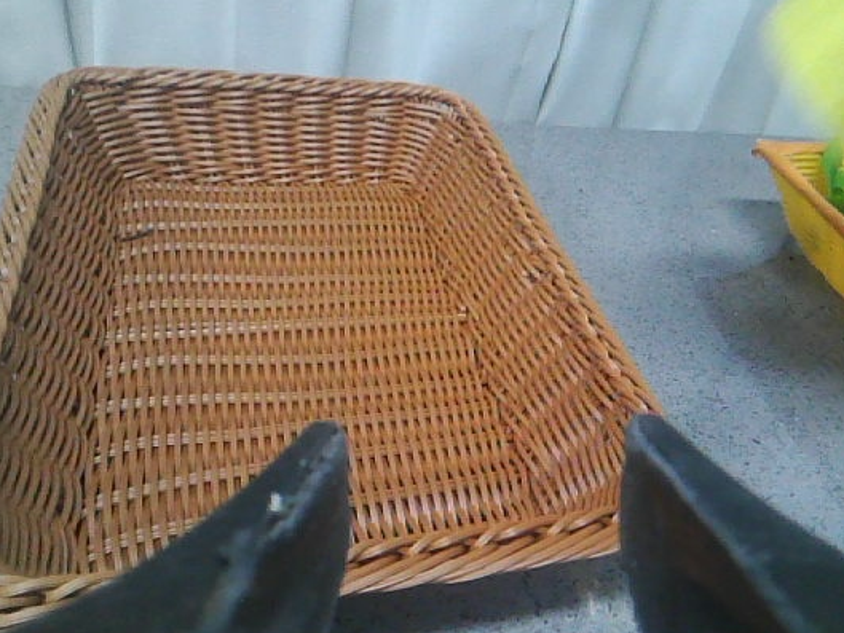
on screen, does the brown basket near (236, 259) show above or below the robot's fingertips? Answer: In the picture, the brown basket near (236, 259) is above the robot's fingertips.
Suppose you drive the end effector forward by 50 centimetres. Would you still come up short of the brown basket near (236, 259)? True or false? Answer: False
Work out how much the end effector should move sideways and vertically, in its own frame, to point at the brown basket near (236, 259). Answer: It's 0.124 metres left and 0.058 metres down in the gripper's frame.
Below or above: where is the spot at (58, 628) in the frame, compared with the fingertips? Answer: The spot at (58, 628) appears below the fingertips in the frame.
